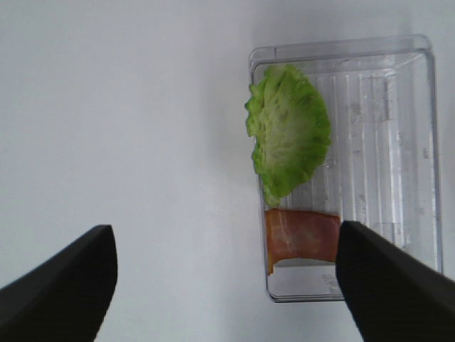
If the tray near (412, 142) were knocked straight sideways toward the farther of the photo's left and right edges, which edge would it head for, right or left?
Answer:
left
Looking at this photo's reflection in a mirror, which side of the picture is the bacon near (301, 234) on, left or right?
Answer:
left
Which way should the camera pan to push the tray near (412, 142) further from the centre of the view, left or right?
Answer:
left
